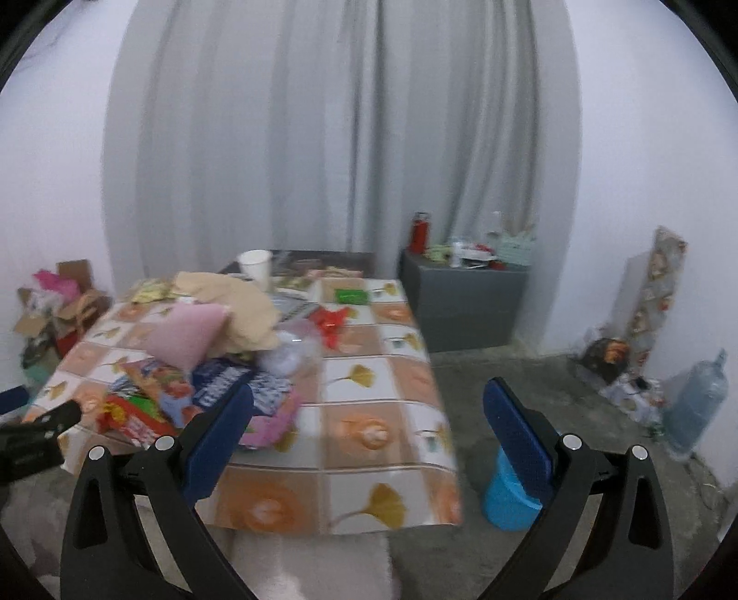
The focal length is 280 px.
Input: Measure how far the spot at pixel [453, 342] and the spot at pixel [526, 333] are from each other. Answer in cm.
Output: Best guess: 45.3cm.
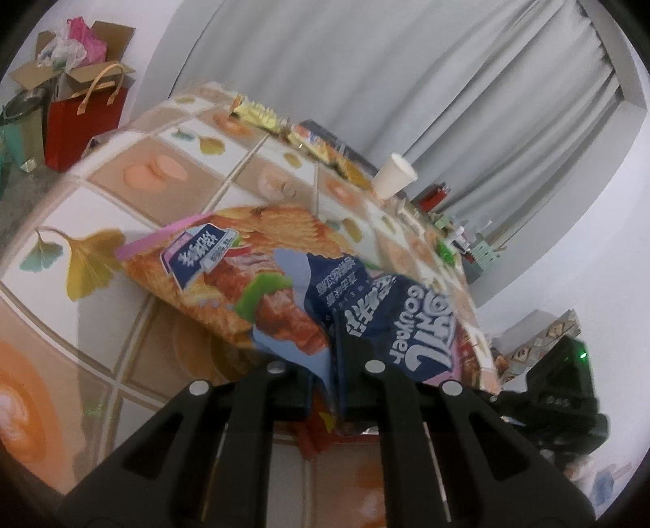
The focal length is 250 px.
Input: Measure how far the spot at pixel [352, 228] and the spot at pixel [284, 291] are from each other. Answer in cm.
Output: Best guess: 24.0cm.
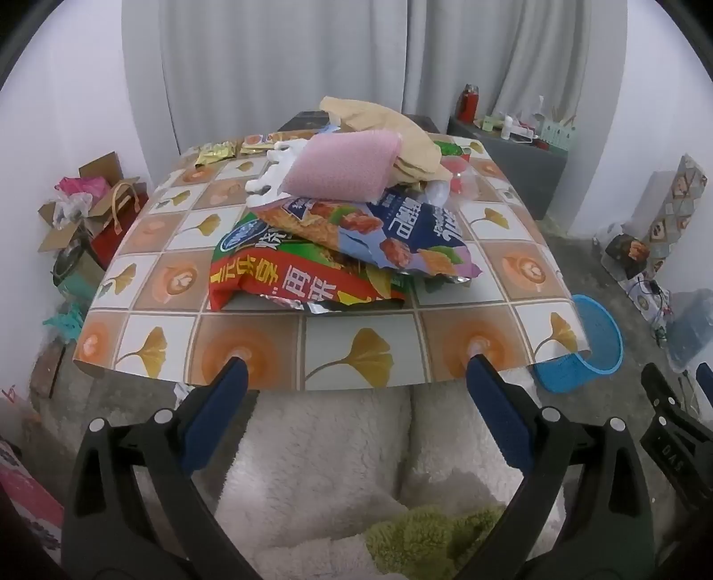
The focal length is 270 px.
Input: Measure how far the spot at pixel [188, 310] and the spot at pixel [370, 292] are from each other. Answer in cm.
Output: Best guess: 18.0cm.
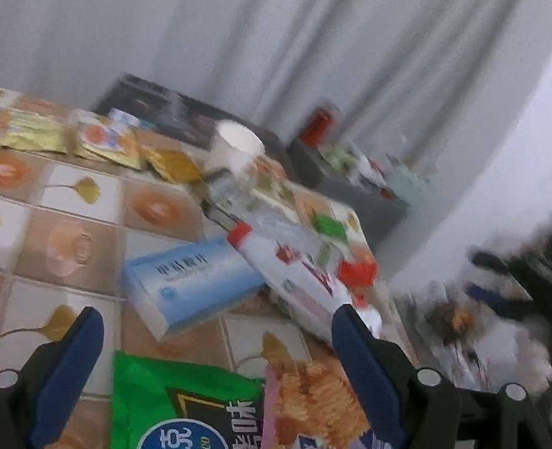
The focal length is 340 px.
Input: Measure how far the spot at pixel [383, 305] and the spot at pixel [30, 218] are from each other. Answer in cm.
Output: Best guess: 51.0cm.
